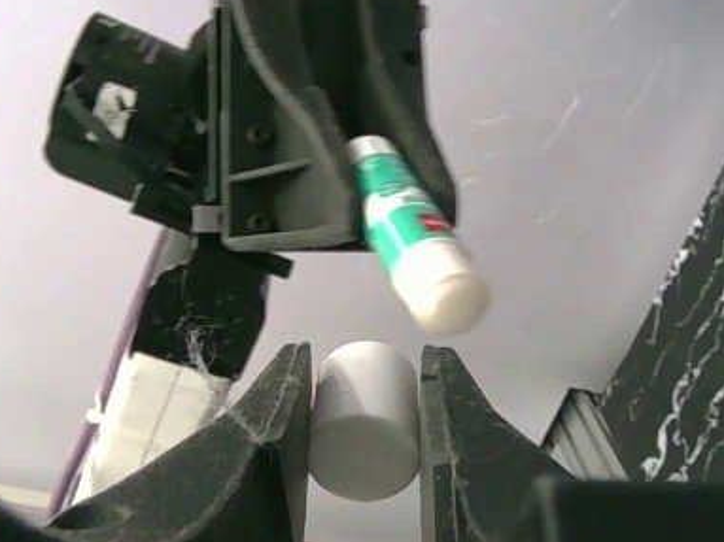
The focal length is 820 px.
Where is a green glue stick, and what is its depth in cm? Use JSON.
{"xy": [441, 287], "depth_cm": 18.0}
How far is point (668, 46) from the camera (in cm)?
73.9
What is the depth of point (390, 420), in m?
0.134
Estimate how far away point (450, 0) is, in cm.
70.1
